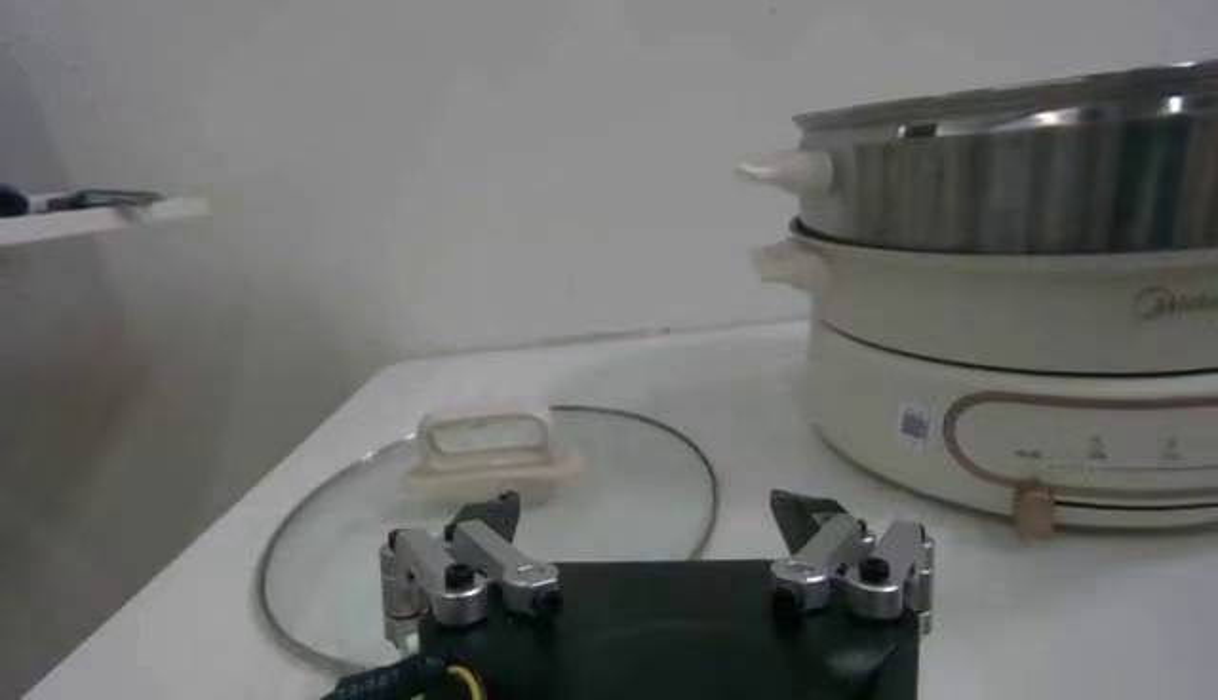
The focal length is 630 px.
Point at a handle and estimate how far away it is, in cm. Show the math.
Position in the image: (796, 172)
Opposite edges: (737, 173), (832, 173)
Span in pixels = 832 - 737 = 95 px
Real span ≈ 6.0 cm
Distance = focal length * real span / span in pixels = 630 * 6.0 / 95 = 39.8 cm
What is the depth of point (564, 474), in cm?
39.0
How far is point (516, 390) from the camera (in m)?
0.611
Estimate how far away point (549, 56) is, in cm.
64.3
